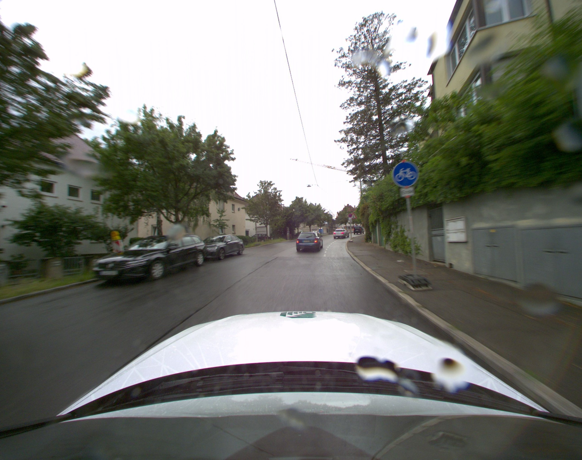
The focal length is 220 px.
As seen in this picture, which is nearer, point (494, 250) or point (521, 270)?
point (521, 270)

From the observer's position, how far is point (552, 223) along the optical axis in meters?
3.96

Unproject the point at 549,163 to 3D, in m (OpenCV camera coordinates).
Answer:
(4.23, -1.07, 3.62)

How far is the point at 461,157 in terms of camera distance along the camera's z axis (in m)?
5.18

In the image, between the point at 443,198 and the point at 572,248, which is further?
the point at 443,198

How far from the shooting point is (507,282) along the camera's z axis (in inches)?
193

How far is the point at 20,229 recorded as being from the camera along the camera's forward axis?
11.6m

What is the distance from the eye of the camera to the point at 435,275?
603cm

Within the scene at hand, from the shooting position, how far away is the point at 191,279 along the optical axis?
7.09m

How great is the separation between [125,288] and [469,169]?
992cm

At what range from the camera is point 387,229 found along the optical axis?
1302 cm

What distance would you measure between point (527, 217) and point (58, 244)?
19.4m

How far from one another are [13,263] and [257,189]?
73.6 feet

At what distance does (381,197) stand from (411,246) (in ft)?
11.1

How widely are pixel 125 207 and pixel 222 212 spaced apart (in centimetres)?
1346

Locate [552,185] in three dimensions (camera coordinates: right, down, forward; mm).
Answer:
(4645, -776, 3932)

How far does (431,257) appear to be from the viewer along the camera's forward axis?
835cm

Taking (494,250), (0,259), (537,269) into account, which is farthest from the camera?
(0,259)

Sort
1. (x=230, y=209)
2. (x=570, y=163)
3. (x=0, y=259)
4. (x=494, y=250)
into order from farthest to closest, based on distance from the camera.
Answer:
1. (x=230, y=209)
2. (x=0, y=259)
3. (x=494, y=250)
4. (x=570, y=163)

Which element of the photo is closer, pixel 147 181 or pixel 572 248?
pixel 572 248

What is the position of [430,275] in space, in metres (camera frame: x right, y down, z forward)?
(3.81, 1.29, 6.13)

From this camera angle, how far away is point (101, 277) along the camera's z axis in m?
6.46

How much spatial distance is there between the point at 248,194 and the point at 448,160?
25.5 m
